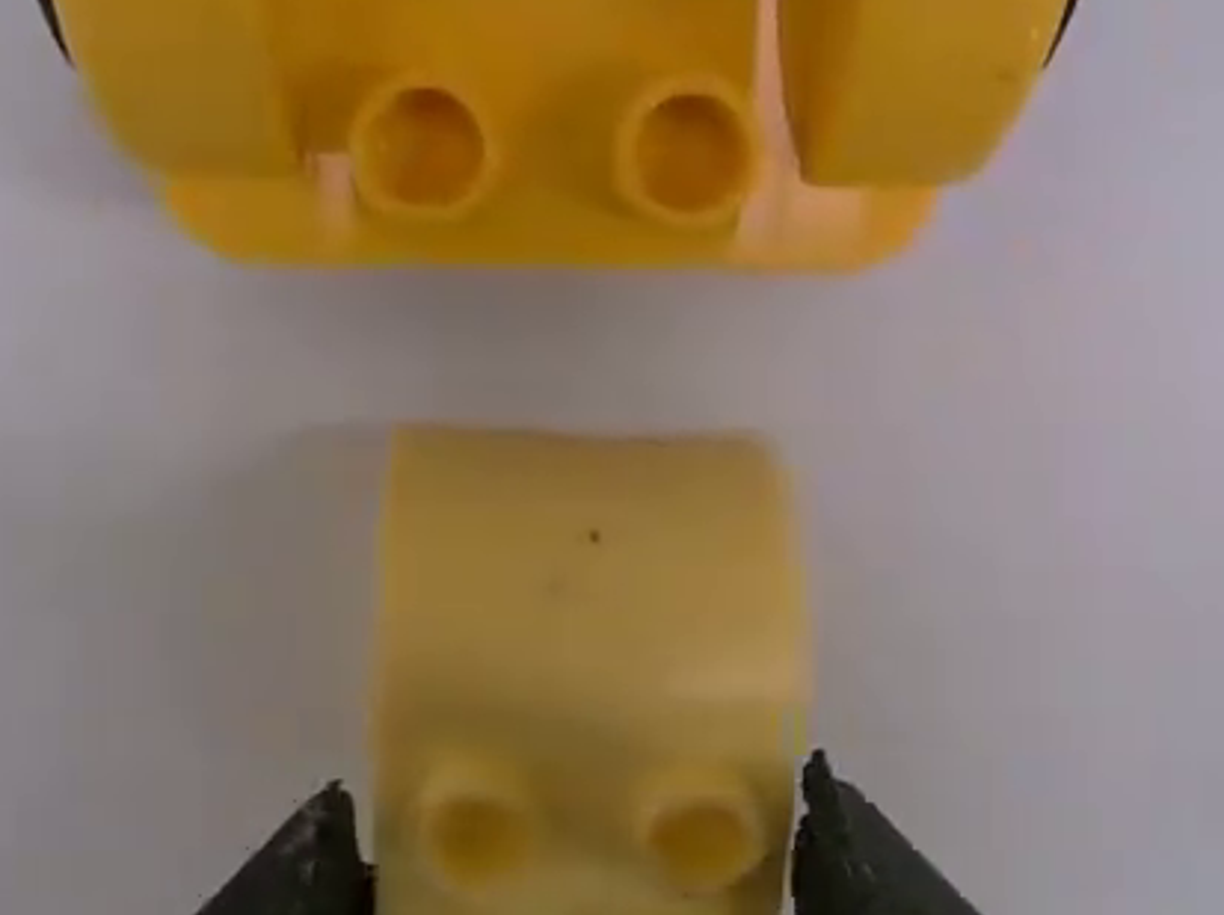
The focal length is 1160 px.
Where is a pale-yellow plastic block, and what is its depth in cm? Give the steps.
Location: (597, 644)
Opposite edges: (376, 745), (796, 757)
Span in the image = sqrt((796 - 376)^2 + (757 - 745)^2) = 420 px
Actual span ≈ 3.0 cm
Depth = focal length * actual span / span in the image = 1160 * 3.0 / 420 = 8.3 cm
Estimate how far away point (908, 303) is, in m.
0.097
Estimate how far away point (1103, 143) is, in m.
0.095
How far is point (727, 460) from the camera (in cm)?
9.5
